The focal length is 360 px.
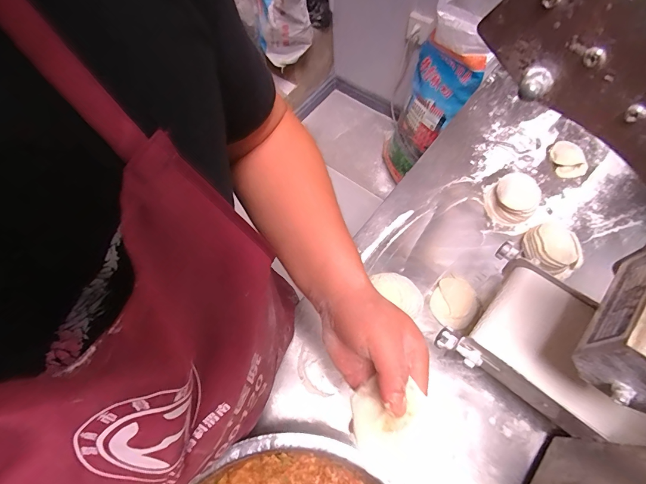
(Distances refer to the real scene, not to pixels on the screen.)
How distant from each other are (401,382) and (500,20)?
0.739ft

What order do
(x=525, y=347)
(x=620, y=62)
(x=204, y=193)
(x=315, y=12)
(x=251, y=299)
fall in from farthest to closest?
(x=315, y=12) > (x=525, y=347) > (x=251, y=299) > (x=204, y=193) > (x=620, y=62)

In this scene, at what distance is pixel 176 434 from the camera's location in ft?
0.732

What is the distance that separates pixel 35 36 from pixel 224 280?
158 mm

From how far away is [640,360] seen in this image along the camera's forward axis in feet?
0.908

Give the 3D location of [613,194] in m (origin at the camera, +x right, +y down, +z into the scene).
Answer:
(0.527, -0.086, 0.652)

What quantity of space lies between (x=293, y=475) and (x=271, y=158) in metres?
0.384

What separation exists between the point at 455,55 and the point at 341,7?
0.773 m

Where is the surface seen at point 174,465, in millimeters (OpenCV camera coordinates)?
(-101, 152, 245)

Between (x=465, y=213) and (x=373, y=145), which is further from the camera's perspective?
(x=373, y=145)

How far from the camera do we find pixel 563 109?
19.0cm

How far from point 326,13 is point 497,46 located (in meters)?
1.602

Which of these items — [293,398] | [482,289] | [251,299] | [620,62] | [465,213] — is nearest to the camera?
[620,62]

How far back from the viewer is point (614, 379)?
12.46 inches

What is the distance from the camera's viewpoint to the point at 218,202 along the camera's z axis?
231 mm

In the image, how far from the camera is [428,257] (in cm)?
61.5

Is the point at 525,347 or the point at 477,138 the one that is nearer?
the point at 525,347

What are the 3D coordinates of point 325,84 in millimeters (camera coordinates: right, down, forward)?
(15, -819, 1866)

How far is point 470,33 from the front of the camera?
0.958 m

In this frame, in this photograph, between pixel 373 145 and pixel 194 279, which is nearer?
pixel 194 279

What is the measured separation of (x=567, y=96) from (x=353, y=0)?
5.382ft

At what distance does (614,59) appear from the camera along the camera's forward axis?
161 millimetres

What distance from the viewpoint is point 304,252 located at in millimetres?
329
